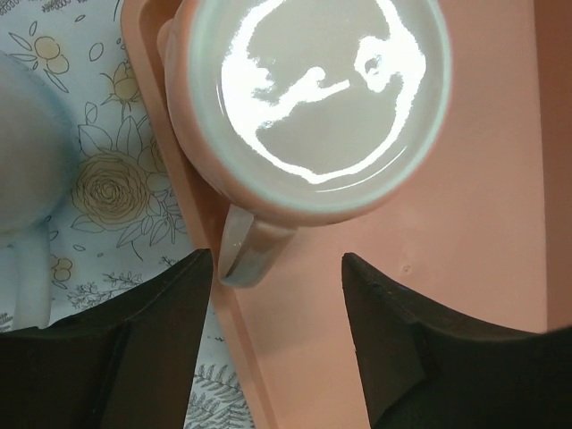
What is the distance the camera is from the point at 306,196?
0.094 m

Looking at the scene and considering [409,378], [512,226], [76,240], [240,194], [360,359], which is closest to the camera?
[409,378]

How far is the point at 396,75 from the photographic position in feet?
0.301

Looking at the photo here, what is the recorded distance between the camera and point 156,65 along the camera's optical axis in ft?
0.474

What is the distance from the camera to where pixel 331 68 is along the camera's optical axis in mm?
88

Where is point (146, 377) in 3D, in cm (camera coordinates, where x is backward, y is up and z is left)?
(-7.8, -3.6, 3.0)

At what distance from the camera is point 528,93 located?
20.5cm

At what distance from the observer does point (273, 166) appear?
0.296ft

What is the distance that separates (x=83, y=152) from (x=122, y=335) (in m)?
0.141

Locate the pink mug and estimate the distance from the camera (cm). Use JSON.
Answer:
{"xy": [312, 99], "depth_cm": 8.8}

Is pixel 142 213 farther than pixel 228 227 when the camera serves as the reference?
Yes

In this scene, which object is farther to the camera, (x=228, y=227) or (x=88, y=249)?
(x=88, y=249)

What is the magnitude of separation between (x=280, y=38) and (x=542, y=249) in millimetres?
244

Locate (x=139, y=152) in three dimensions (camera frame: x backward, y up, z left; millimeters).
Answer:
(-183, 34, 73)

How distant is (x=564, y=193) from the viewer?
214mm

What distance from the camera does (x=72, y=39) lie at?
16.5cm

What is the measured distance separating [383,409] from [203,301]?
0.074 meters

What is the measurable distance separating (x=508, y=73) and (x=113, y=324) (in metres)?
0.235
